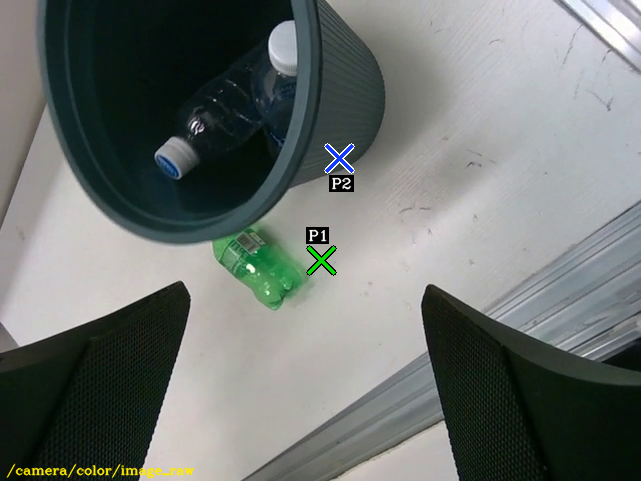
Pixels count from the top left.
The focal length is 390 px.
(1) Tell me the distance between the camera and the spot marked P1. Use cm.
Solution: 51.0 cm
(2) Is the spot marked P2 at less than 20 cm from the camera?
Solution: no
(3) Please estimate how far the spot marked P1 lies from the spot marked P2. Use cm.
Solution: 18.2 cm
